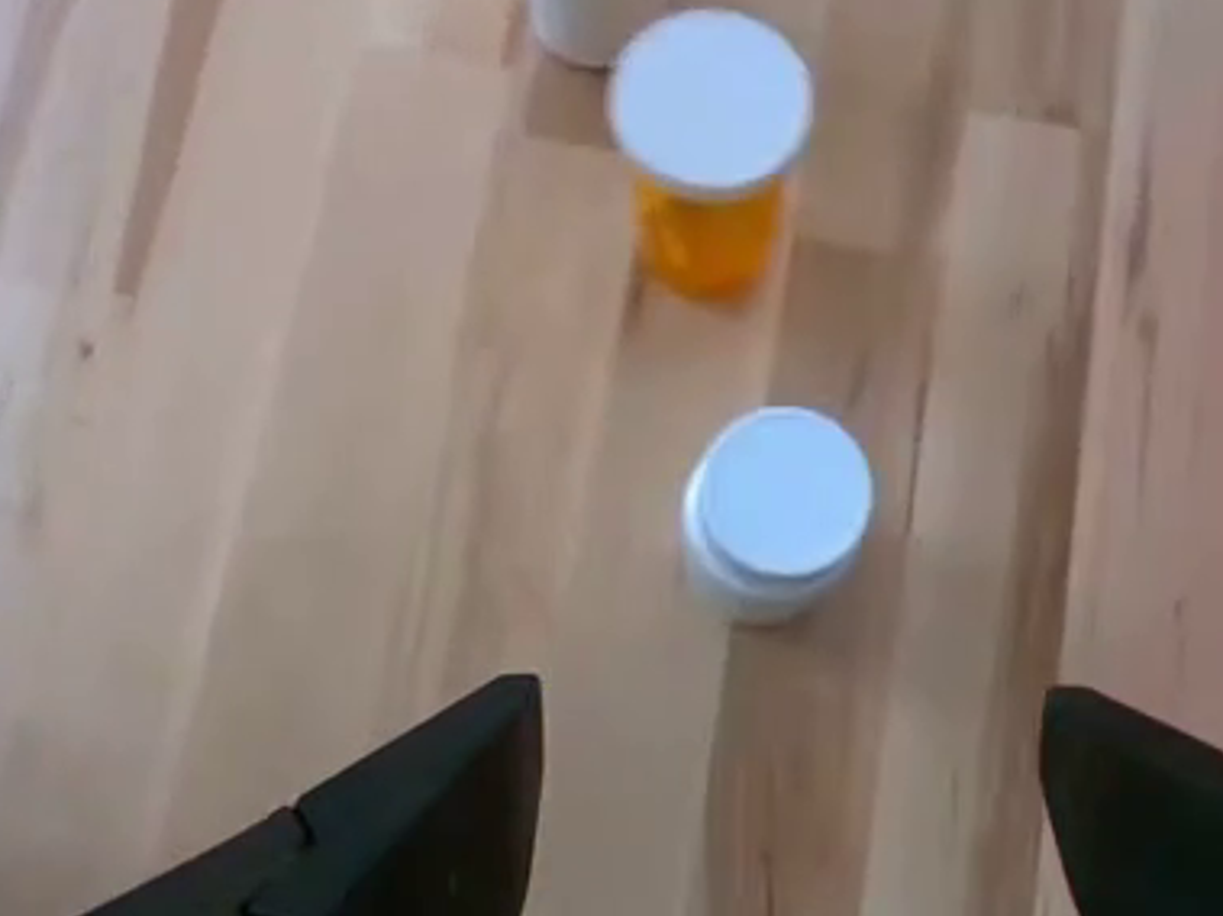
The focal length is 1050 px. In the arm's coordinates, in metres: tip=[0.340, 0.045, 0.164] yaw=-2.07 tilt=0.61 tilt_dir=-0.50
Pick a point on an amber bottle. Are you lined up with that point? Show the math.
Amber bottle: pixel (711, 182)
Where the gripper would land if lowered vertically: (756, 794)
Error right in the picture ≈ -0.011 m
Error up in the picture ≈ 0.128 m
Picture right, in the arm's axes = (cos(yaw), sin(yaw)) = (cos(-2.07), sin(-2.07)) = (-0.479, -0.878)
Picture up, in the arm's axes = (-sin(yaw), cos(yaw)) = (0.878, -0.479)
Move = error right × picture right + error up × picture up = -0.011 × (-0.479, -0.878) + 0.128 × (0.878, -0.479) = (0.118, -0.052) m
Goal = tip + move = (0.340, 0.045) + (0.118, -0.052) = (0.458, -0.007) m
Distance to move = √(0.118² + (-0.052)²) = 0.129 m
Lined up (within 0.02 m)? 0.129 ≥ 0.02, so no
